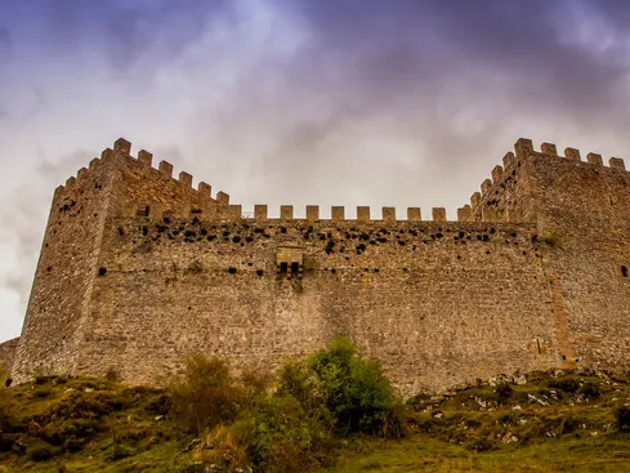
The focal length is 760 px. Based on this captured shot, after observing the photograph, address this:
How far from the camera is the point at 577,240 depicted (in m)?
33.6

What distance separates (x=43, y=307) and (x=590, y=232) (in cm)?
2439

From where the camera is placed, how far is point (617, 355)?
30796mm

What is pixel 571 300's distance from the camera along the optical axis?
31.7 m

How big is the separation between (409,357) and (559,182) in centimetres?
1173

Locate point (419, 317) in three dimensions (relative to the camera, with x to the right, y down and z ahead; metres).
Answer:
(4.29, 3.34, 31.22)

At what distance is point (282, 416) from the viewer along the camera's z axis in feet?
73.1

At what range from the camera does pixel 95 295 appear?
103 ft

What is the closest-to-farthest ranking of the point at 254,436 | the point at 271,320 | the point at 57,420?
the point at 254,436 → the point at 57,420 → the point at 271,320

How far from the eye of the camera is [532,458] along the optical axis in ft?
69.3

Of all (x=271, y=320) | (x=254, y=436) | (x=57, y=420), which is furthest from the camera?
(x=271, y=320)

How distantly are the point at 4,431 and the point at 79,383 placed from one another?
13.2ft

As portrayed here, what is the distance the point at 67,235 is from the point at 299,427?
57.3 ft

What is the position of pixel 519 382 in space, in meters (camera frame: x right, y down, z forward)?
(7.81, 5.55, 28.86)

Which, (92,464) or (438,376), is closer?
(92,464)

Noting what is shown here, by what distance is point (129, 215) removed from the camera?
34.0 m

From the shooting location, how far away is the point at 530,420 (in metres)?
24.1

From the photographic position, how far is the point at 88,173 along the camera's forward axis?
119 feet

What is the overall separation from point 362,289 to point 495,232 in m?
6.67

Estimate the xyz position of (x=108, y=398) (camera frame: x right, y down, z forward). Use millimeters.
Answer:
(-7277, 5736, 27189)

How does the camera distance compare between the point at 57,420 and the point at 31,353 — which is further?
the point at 31,353

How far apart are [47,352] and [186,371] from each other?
6.54 meters
